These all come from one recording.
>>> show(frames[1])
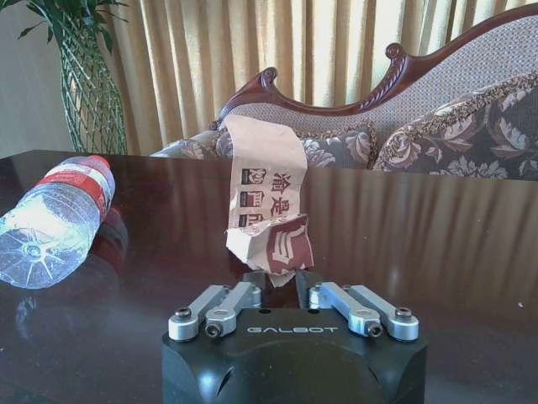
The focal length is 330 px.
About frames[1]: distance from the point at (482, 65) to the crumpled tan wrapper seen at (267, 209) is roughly 1.381 m
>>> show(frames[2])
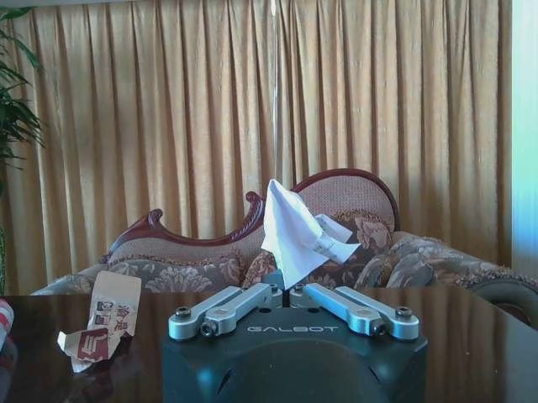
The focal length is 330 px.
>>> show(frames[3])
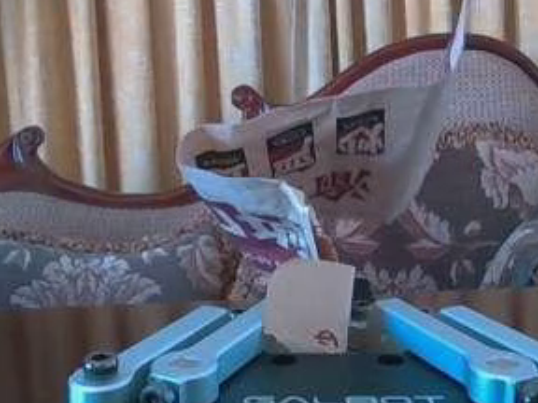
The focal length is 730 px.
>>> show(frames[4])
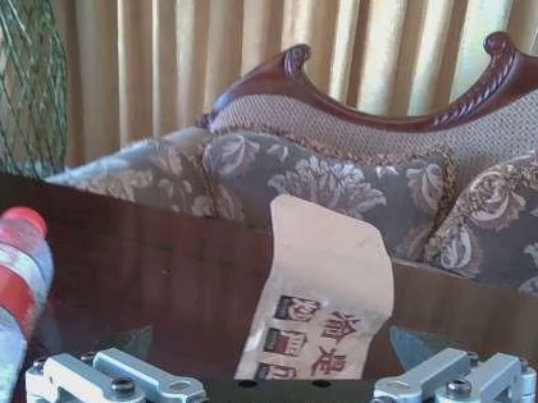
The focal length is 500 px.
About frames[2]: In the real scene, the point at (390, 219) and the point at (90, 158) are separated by 2.116 m, point to point.
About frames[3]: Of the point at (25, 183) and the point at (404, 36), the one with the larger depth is the point at (404, 36).
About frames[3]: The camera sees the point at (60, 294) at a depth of 1.613 m.
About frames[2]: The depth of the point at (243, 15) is 2.295 m.
